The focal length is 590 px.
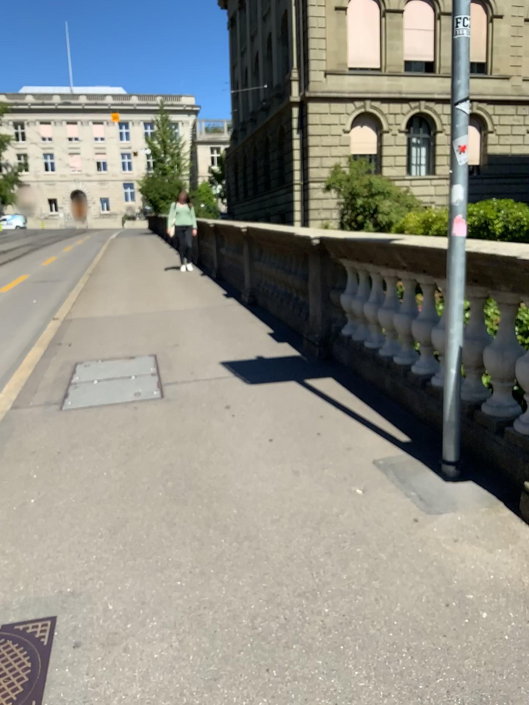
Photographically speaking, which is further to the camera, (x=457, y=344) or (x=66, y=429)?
(x=66, y=429)

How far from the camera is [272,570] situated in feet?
7.23

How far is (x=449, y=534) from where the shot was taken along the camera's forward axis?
7.77 feet

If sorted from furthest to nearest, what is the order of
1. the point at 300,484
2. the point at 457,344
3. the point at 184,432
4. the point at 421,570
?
the point at 184,432 > the point at 457,344 > the point at 300,484 > the point at 421,570

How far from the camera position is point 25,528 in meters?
2.58

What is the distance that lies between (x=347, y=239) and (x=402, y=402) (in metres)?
1.30

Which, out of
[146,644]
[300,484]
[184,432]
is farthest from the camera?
[184,432]

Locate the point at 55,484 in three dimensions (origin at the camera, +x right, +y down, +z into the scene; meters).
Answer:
(-1.06, 0.67, 2.98)

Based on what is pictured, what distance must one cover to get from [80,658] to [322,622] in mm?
762

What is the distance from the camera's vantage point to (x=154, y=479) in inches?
118

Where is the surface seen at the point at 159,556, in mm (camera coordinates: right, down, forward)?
(-414, 806, 2322)

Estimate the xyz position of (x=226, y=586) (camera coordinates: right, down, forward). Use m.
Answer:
(-0.14, 0.84, 2.12)

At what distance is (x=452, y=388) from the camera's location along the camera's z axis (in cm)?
315

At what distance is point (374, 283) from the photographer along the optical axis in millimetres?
4262

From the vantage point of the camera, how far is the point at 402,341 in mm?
3869

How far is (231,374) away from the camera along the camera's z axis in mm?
4711

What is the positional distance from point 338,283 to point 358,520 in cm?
270

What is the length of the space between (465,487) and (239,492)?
1047 millimetres

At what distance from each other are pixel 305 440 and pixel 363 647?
1.62 metres

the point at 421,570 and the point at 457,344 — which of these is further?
the point at 457,344

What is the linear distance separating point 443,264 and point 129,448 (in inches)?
79.0

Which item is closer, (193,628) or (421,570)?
(193,628)

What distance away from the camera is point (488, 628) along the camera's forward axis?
73.1 inches
